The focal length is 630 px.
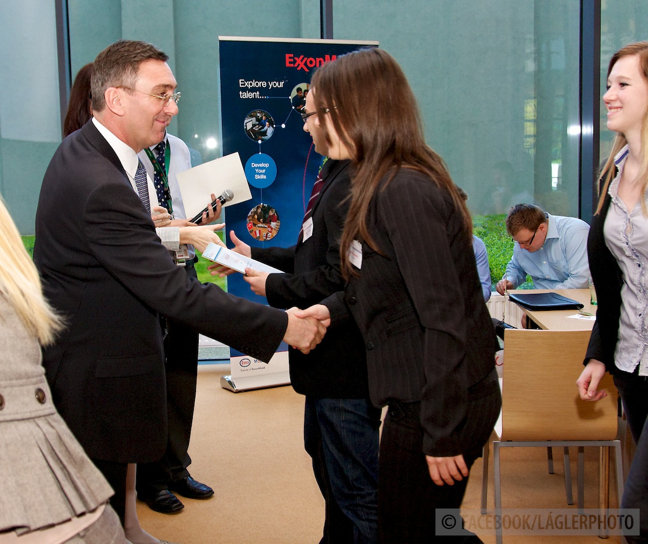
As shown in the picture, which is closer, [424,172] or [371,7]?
[424,172]

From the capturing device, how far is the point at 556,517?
291 centimetres

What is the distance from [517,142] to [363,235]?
5.00 m

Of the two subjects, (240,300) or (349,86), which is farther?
(240,300)

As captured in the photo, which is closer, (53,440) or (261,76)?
(53,440)

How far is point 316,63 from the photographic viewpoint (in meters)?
4.73

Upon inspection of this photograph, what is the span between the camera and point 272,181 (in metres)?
4.76

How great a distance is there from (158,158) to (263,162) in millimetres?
1482

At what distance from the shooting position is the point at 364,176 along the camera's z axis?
58.5 inches

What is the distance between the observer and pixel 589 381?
2.01 m

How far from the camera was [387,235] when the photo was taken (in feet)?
4.71

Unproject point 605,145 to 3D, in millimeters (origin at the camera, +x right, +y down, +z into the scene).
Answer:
(2590, -1160, 5750)

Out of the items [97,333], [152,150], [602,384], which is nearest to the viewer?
[97,333]

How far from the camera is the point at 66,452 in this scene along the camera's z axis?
1.05 meters

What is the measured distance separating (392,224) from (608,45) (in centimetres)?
525

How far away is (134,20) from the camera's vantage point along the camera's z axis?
5.54 m

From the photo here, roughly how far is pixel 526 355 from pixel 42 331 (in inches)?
75.9

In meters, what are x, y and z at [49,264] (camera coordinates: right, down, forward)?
(-0.75, -0.02, 1.72)

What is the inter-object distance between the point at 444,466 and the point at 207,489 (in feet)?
7.11

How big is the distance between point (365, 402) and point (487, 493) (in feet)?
5.54

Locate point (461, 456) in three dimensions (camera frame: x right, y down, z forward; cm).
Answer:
(30, 40, 136)

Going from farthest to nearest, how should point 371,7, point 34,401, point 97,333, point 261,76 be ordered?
point 371,7
point 261,76
point 97,333
point 34,401

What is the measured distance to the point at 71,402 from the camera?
1655 mm
